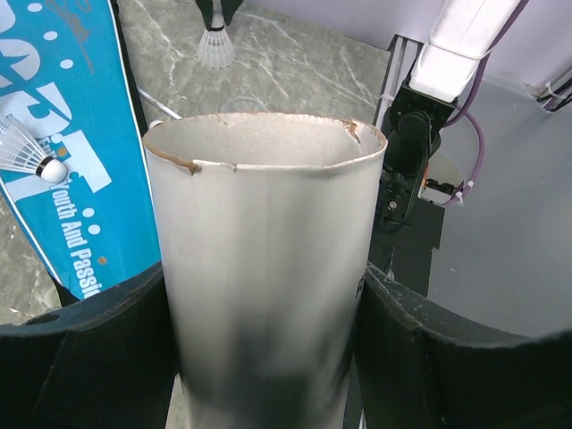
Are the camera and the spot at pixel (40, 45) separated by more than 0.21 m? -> yes
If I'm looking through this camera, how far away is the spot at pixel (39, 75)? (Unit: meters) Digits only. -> 0.449
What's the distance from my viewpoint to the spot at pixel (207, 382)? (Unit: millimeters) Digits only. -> 96
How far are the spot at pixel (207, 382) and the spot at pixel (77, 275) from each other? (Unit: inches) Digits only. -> 12.7
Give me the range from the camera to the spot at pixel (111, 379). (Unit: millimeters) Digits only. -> 77
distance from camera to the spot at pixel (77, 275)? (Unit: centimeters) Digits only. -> 35.5
